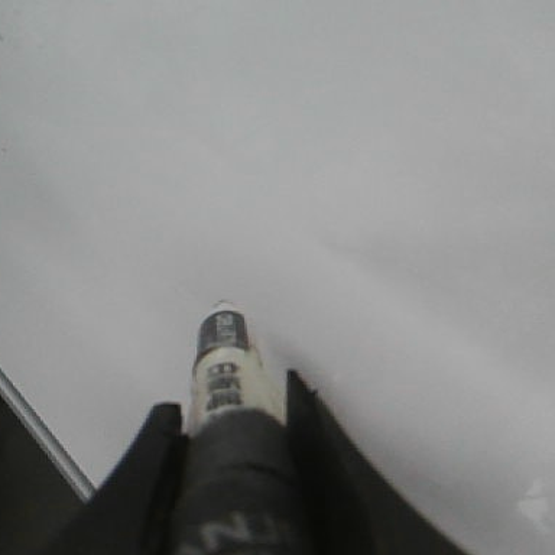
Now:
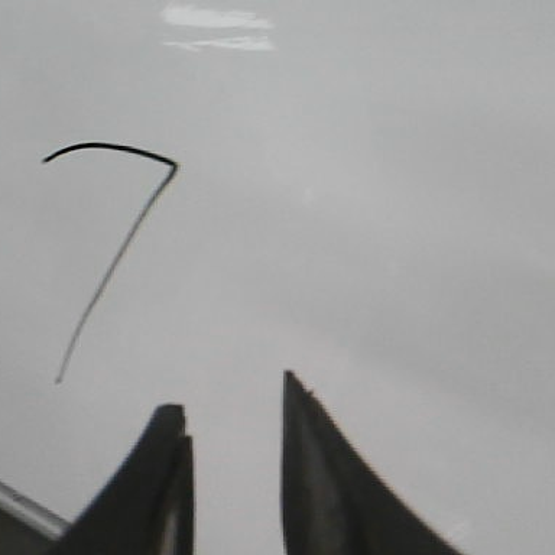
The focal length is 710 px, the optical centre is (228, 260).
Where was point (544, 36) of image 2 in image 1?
out of view
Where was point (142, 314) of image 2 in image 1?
hidden
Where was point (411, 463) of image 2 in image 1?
out of view
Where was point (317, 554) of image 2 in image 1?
on the gripper
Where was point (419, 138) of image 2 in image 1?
out of view
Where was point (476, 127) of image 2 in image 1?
out of view
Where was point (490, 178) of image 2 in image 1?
out of view
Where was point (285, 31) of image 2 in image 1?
out of view
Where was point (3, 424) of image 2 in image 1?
hidden
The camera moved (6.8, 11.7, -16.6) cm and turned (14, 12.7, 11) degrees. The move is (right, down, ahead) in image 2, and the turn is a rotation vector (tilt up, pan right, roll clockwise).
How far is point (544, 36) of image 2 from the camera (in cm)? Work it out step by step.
Same point in image 1: out of view, so can't triangulate
Depth by eye ≈ 29.8 cm
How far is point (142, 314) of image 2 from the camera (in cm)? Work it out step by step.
Same point in image 1: hidden, so can't triangulate
Depth by eye ≈ 42.3 cm
